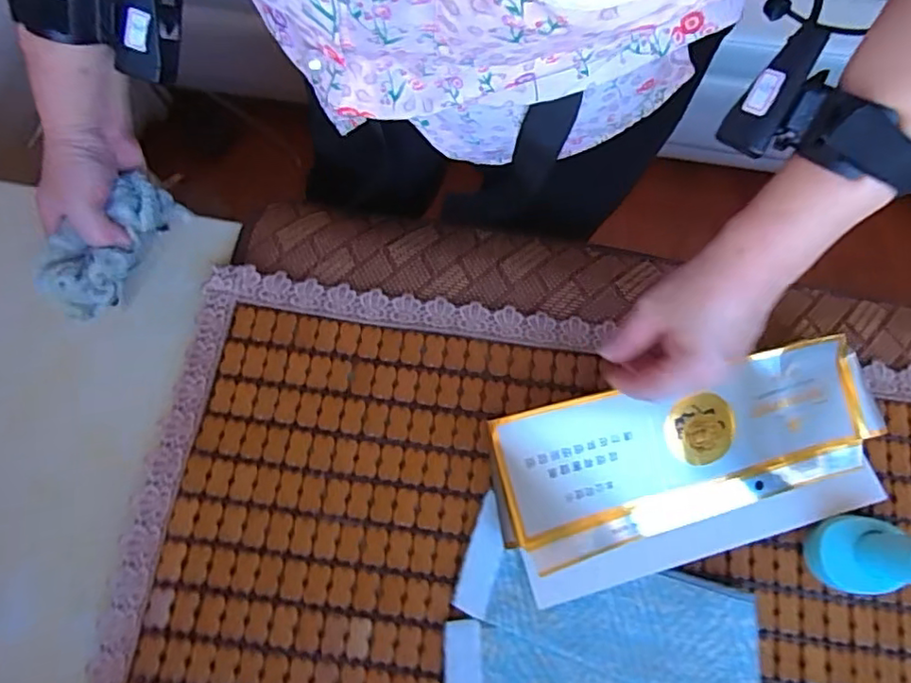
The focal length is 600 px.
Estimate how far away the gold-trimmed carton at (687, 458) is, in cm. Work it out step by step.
Opposite edges: (501, 515), (875, 401)
True size ≈ 29.2 cm
Apparent size = sqrt((875 - 501)^2 + (515 - 401)^2) = 391 px
Depth = focal length * true size / apparent size = 600 * 29.2 / 391 = 44.8 cm
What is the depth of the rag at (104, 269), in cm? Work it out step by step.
Opposite edges: (153, 180), (60, 302)
True size ≈ 11.4 cm
Apparent size = sqrt((153 - 60)^2 + (302 - 180)^2) = 153 px
Depth = focal length * true size / apparent size = 600 * 11.4 / 153 = 44.7 cm
